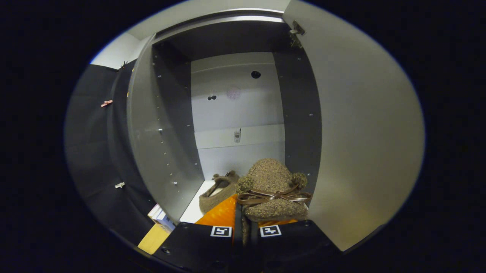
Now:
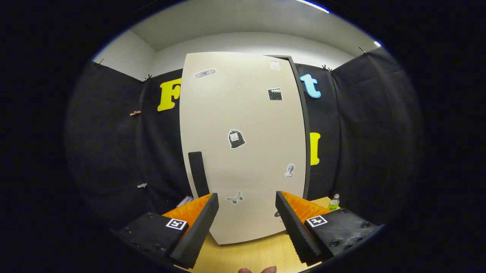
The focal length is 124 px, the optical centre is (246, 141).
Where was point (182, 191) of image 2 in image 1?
hidden
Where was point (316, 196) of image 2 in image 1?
hidden
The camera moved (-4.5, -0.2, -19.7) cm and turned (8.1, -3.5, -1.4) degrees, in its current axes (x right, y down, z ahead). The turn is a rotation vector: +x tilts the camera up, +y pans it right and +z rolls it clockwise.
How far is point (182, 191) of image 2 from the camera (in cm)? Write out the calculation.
Match in image 1: hidden, so can't triangulate
Estimated depth ≈ 72.8 cm
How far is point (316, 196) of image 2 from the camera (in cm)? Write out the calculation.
Match in image 1: hidden, so can't triangulate
Estimated depth ≈ 107.1 cm
